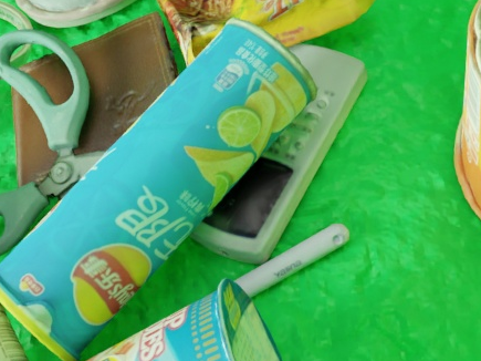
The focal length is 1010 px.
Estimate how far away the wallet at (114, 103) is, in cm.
68.2
